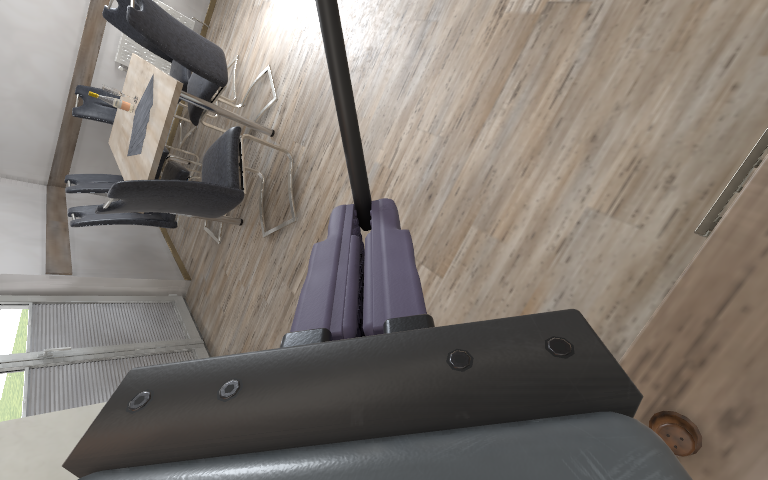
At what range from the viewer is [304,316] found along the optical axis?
0.292 feet

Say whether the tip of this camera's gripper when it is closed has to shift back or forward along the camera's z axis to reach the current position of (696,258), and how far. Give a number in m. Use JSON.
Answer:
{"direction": "forward", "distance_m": 0.144}

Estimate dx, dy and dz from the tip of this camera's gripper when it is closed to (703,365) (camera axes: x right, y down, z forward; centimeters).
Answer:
(28.5, 11.5, 13.2)

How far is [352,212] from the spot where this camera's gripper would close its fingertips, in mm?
17

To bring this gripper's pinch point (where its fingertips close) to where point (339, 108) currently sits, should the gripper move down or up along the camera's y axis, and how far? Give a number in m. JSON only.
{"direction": "up", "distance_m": 0.047}

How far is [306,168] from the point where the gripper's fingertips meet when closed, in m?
2.269

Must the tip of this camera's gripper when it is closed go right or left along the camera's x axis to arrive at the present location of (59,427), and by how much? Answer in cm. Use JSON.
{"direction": "left", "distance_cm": 114.3}

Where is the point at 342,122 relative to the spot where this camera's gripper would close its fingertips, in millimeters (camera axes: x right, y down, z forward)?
(-9, -42, -21)

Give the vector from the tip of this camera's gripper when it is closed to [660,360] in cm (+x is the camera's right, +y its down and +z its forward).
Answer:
(26.3, 11.7, 15.1)

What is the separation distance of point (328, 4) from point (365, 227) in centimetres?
8.5

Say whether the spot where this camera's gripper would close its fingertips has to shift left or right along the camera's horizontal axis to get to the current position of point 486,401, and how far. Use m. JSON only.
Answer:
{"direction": "right", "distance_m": 0.024}

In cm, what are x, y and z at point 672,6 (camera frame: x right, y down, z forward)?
(94.7, -76.7, 107.7)

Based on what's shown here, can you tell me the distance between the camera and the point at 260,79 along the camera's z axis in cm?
295.3

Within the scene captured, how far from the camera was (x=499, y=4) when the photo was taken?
149.1cm

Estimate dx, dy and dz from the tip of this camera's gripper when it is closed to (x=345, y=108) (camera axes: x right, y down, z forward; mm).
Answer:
(-8, -46, -24)

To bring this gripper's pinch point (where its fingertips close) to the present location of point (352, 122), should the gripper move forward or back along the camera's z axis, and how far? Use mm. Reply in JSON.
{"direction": "back", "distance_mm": 21}

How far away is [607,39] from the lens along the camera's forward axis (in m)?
1.188

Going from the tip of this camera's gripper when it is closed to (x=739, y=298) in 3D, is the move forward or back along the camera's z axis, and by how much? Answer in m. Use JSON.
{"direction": "forward", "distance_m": 0.124}
